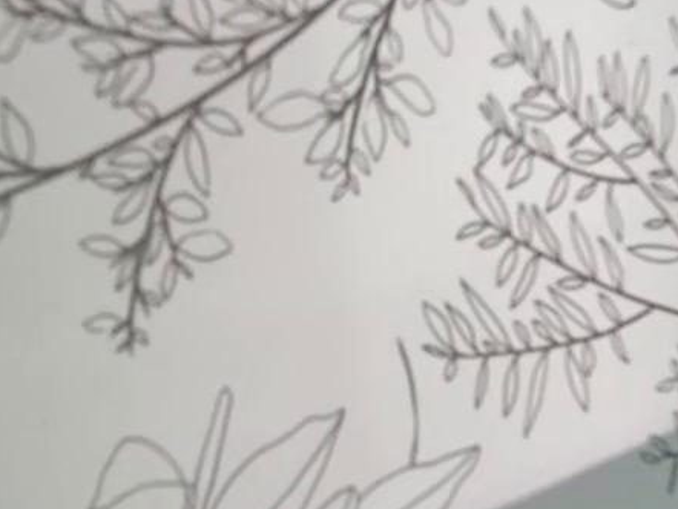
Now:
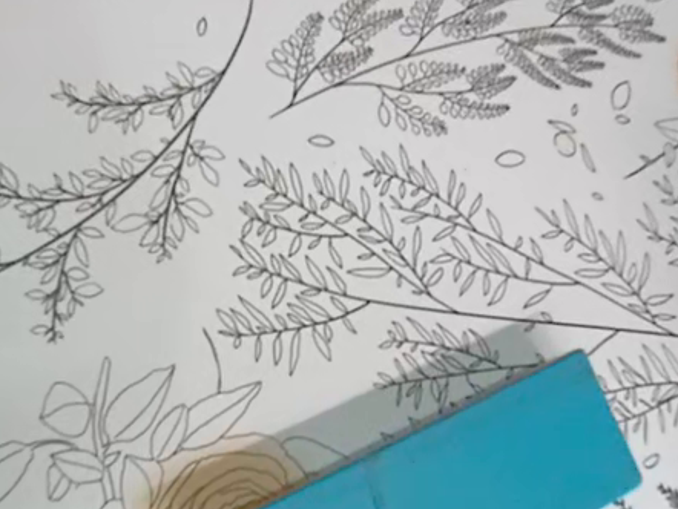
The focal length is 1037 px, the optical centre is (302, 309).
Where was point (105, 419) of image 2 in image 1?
out of view
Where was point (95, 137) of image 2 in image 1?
out of view
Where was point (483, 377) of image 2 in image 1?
out of view
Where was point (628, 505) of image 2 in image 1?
out of view
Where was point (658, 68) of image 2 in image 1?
out of view
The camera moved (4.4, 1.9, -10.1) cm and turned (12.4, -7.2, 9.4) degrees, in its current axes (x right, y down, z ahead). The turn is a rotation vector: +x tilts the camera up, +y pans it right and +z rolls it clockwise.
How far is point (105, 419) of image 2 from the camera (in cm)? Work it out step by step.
In image 1: out of view, so can't triangulate
Depth by eye ≈ 19.0 cm
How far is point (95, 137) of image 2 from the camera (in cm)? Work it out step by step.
In image 1: out of view, so can't triangulate
Depth by eye ≈ 20.4 cm
